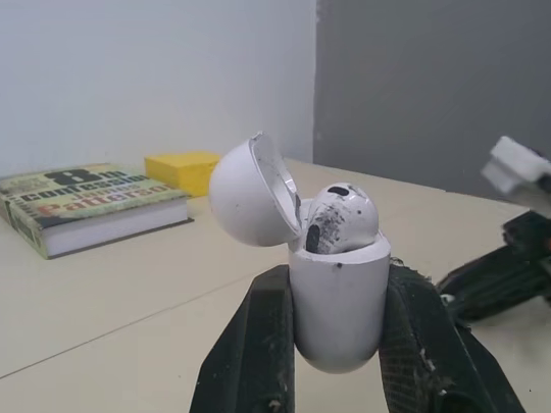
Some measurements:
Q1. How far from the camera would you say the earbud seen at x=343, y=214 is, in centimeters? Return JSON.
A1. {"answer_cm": 7.5}

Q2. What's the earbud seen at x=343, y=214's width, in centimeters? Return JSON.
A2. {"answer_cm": 1.4}

